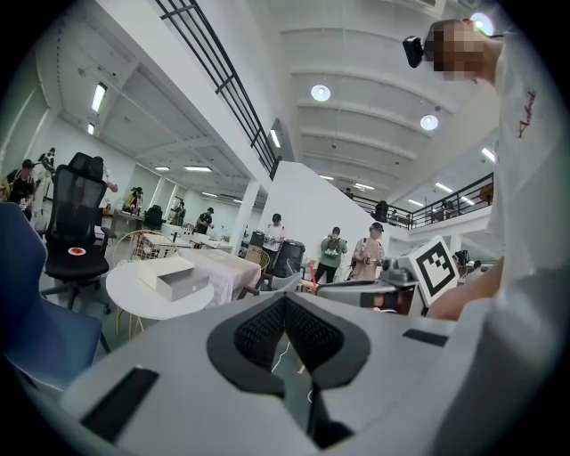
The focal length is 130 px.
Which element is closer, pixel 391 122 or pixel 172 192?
pixel 391 122

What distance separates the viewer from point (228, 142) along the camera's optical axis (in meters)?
2.124

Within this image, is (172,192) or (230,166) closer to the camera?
(230,166)

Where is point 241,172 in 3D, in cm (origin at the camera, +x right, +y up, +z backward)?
(-129.1, 165.5, -385.6)

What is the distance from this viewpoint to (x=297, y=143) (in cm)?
582.4

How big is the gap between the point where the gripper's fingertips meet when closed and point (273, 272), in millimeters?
3254

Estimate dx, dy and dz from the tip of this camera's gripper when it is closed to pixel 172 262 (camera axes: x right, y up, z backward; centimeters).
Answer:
(-57.1, -12.9, -44.3)

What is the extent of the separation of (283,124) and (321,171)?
175.02 inches

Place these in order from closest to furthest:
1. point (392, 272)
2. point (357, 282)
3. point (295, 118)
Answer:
point (392, 272) → point (357, 282) → point (295, 118)

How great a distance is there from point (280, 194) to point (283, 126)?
2669 mm

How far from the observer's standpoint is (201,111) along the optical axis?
1.396 m

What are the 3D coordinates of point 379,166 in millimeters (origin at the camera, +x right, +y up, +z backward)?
(4991, 3102, -5824)

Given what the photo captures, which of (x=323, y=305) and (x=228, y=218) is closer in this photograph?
(x=323, y=305)

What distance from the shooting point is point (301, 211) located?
3.948 m

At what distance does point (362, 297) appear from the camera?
5.51 inches

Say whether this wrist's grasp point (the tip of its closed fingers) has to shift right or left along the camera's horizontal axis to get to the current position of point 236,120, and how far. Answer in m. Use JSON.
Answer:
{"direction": "left", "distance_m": 0.994}

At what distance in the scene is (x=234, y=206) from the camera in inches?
248.23

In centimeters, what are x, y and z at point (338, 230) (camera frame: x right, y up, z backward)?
(135.5, -9.6, -319.1)

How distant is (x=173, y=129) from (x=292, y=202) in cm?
364.3

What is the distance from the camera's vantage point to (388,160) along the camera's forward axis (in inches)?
206.22

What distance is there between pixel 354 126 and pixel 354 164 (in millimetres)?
2334

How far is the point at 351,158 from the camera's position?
612.6cm

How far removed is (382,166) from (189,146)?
813.0 centimetres

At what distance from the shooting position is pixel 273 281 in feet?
4.238

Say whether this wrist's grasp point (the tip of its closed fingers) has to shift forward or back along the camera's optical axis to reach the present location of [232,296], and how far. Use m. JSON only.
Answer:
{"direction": "forward", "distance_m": 0.797}

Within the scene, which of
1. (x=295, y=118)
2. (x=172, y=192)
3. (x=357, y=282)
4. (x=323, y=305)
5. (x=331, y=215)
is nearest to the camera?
(x=323, y=305)

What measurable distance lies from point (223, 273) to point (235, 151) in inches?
94.39
